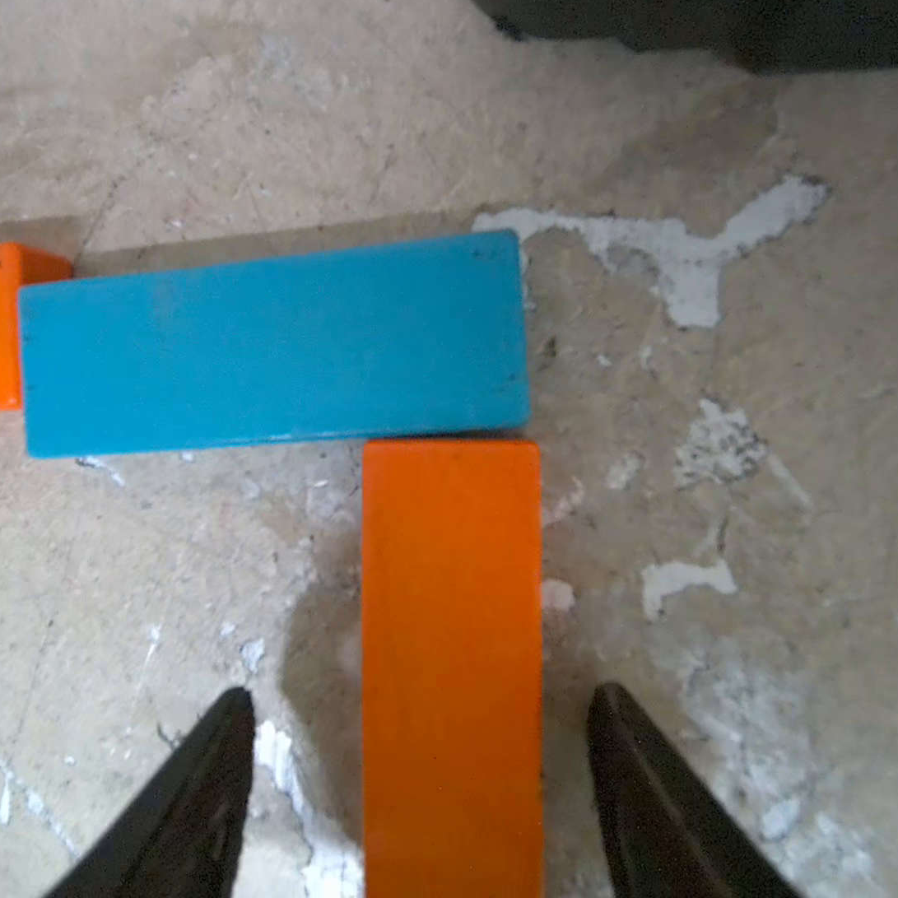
Question: Can u tell how long the sky-blue block at (x=376, y=340) is
Report lengths in inches. Answer in JSON.
Answer: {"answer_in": 3.5}

Question: In this picture, how far from the camera is the sky-blue block at (x=376, y=340)? Report lengths in inches. Answer in JSON.
Answer: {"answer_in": 3.6}

